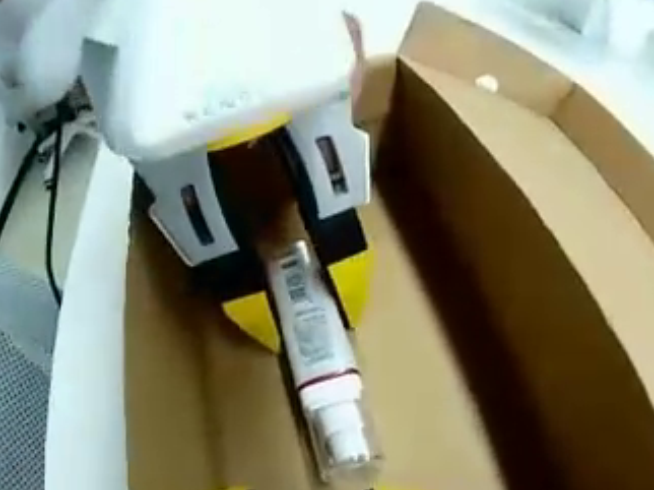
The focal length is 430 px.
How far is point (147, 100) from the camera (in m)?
0.077
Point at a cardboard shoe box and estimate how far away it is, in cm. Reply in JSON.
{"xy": [577, 373], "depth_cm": 13.1}
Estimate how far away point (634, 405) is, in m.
0.102
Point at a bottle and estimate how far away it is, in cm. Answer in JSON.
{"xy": [315, 340], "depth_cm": 19.0}
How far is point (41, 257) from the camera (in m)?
1.480
